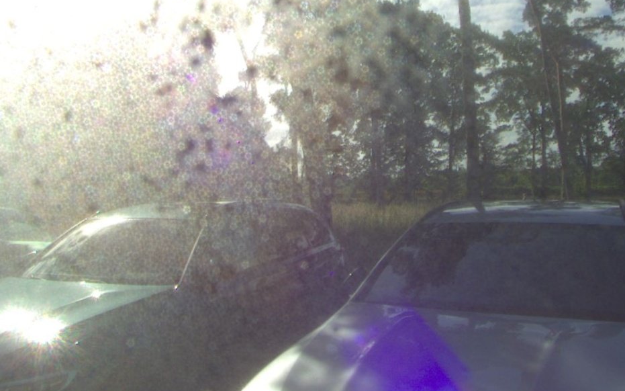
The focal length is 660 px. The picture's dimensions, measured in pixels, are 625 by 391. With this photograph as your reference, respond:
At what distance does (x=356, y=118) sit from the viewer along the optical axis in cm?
1329

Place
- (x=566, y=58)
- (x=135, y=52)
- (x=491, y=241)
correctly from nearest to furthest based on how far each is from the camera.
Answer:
1. (x=491, y=241)
2. (x=135, y=52)
3. (x=566, y=58)

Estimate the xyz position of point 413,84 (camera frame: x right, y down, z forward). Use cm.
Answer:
(182, -196, 1221)

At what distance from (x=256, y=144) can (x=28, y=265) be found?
5.06 metres

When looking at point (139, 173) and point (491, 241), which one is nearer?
point (491, 241)

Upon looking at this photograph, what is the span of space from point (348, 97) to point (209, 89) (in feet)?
36.6

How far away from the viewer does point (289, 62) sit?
9606 millimetres

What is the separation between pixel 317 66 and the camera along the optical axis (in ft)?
31.8

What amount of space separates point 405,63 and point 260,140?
383 cm

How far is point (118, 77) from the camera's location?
8629mm

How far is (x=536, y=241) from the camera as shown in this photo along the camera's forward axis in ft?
11.7

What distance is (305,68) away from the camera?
371 inches

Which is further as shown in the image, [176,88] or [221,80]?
[221,80]

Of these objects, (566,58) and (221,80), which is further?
(566,58)

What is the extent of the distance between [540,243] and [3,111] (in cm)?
3262

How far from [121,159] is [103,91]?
13.0 meters

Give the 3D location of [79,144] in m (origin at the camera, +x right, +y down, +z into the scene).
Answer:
(-9.22, -1.92, 25.55)

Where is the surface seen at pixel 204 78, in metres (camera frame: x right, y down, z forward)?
(-3.88, -4.00, 23.36)

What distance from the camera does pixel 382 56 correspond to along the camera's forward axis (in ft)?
37.7

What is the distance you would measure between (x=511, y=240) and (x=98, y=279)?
2784 millimetres

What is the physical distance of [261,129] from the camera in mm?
9657

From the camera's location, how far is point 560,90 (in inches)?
1877

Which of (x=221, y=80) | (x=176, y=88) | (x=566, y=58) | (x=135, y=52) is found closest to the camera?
(x=135, y=52)
